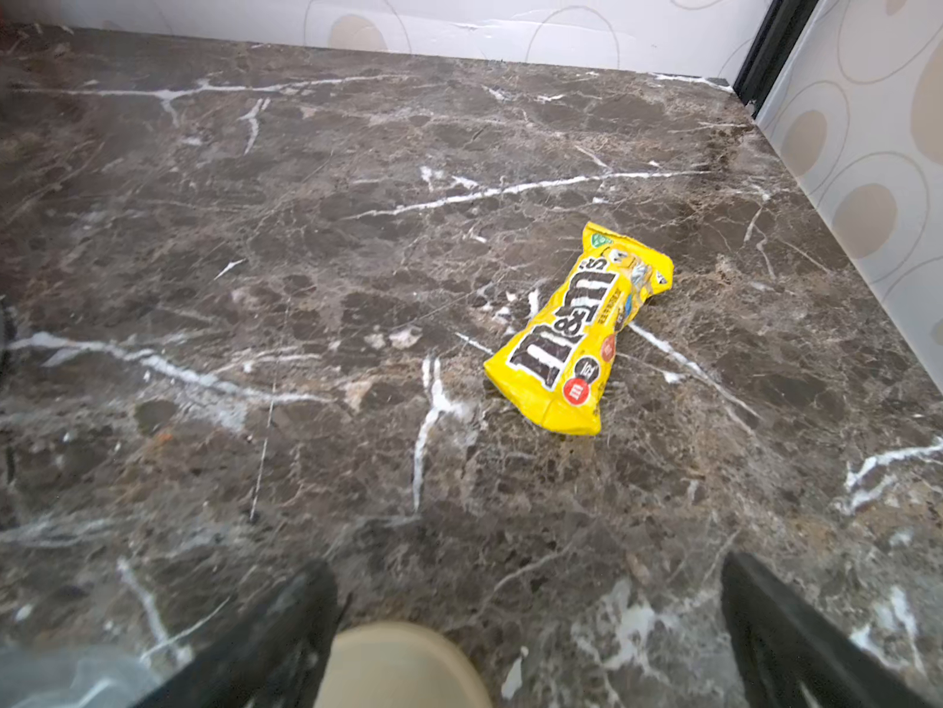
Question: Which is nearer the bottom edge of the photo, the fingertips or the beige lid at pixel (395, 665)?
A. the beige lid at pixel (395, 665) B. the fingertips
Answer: A.

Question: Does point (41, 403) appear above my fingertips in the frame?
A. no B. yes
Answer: B.

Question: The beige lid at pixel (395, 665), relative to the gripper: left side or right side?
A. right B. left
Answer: B.

